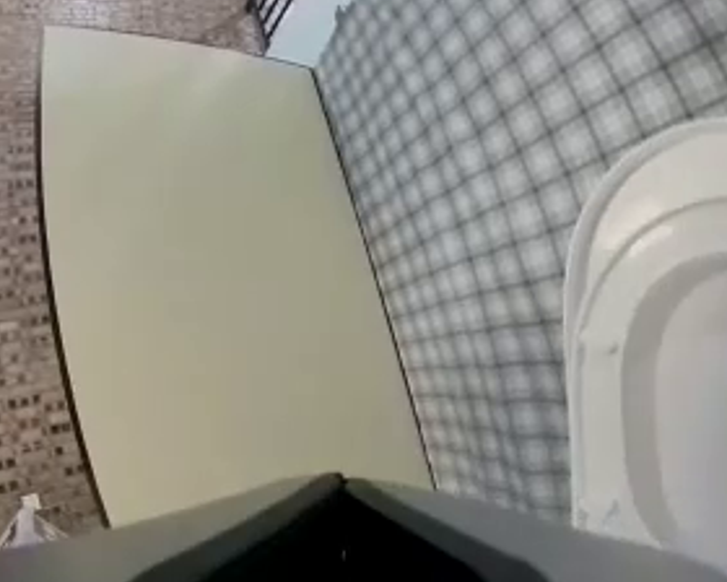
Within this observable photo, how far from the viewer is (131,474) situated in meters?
0.675

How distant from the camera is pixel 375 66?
98.6 cm

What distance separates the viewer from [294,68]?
121.7 centimetres

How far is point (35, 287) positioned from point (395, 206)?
207.3 centimetres

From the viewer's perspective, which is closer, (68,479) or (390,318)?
(390,318)

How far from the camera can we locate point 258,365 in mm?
910

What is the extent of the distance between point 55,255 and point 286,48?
2746 millimetres

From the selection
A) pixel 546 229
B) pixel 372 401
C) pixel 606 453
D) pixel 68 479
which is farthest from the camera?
pixel 68 479

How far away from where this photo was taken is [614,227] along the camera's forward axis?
0.388m

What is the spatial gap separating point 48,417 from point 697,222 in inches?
99.76

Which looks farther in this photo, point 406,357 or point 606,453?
point 406,357

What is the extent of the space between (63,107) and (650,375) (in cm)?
118.8

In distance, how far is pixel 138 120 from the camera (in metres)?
0.837

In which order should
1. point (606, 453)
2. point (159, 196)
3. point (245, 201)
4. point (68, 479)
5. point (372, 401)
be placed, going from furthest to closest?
point (68, 479), point (372, 401), point (245, 201), point (159, 196), point (606, 453)

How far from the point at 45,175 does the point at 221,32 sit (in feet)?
10.271

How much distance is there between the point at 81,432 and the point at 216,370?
316 mm

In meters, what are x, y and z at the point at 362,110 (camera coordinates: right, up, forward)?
(0.001, 0.526, 1.082)

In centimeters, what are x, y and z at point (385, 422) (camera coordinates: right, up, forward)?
(6.6, -37.9, 110.3)

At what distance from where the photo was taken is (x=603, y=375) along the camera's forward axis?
38.6 cm

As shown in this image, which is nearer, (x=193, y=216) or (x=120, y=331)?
(x=120, y=331)

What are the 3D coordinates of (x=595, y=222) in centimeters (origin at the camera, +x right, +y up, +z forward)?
(26.9, 7.8, 41.8)

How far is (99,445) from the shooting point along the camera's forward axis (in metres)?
0.651

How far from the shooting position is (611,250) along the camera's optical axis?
1.249 ft
